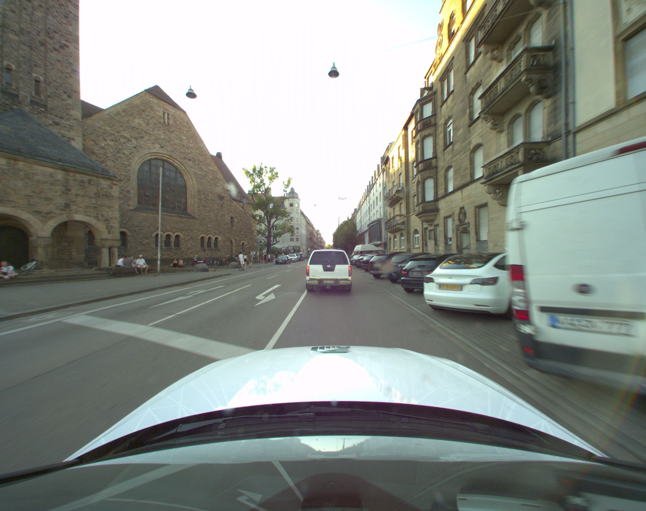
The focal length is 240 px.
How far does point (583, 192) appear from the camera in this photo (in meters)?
2.34

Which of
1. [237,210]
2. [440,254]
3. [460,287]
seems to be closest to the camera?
[460,287]

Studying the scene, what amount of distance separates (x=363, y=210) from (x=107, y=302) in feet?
218

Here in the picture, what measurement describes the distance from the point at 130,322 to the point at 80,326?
1023 mm

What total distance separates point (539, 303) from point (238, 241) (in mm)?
38115

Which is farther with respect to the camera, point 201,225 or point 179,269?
point 201,225

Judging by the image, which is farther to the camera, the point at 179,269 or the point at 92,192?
the point at 179,269

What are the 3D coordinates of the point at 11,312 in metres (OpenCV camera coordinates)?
(-8.98, 1.63, 6.86)

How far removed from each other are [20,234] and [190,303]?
65.2 ft

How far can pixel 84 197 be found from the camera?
1526cm

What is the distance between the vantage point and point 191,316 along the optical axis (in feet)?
20.0

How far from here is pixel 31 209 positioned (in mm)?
13294

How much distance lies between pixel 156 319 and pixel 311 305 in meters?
3.97

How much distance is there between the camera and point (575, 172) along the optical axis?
7.86 ft

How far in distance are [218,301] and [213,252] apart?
26.7 m

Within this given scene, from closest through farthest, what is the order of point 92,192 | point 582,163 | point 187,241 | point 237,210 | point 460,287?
point 582,163
point 460,287
point 92,192
point 187,241
point 237,210

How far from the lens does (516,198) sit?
8.97 feet

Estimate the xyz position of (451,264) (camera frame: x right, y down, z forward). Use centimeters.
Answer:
(301, 24, 587)

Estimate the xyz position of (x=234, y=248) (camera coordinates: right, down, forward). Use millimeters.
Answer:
(-13996, -800, 36563)

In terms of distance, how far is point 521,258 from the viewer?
270cm

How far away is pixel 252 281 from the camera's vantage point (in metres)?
13.6

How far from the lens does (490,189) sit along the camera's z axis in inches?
477

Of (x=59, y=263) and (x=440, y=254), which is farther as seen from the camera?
(x=59, y=263)
